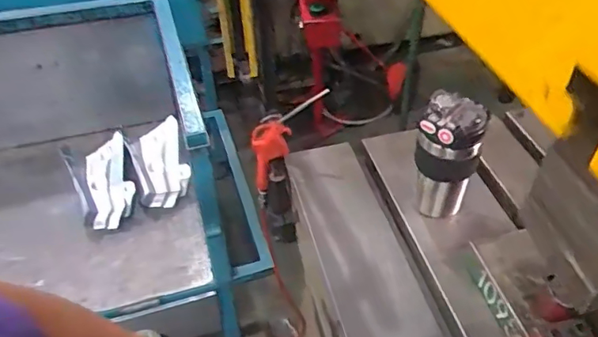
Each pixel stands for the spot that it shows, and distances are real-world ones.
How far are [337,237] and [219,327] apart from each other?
56.6 cm

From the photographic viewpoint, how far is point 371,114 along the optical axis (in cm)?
230.3

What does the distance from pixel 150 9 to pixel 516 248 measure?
915 mm

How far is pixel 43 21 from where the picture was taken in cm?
113.9

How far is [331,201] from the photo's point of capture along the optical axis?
782 millimetres

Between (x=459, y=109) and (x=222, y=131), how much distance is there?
84.5 centimetres

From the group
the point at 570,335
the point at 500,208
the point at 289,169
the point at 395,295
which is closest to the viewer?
the point at 570,335

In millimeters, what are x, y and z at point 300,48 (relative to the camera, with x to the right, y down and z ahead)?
(5, -477, 2034)

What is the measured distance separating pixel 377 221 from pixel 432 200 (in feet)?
0.279

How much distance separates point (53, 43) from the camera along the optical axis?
126.6cm

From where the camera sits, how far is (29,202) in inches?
49.79

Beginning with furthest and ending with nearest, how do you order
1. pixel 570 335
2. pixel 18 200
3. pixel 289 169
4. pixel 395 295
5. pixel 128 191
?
pixel 18 200
pixel 128 191
pixel 289 169
pixel 395 295
pixel 570 335

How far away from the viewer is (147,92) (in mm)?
1314

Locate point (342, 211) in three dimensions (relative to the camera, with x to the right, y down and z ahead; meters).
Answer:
(0.066, 0.065, 0.771)

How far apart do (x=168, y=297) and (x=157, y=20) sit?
60.1 centimetres

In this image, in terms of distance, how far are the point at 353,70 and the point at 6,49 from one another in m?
1.411

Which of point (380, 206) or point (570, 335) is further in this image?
point (380, 206)

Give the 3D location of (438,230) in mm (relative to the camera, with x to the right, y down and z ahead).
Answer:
(208, 92, 761)

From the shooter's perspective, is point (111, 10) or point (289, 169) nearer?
point (289, 169)

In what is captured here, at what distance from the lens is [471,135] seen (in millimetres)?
640

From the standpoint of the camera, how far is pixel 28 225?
1254 mm

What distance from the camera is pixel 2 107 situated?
4.355 ft

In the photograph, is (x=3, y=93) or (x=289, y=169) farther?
(x=3, y=93)
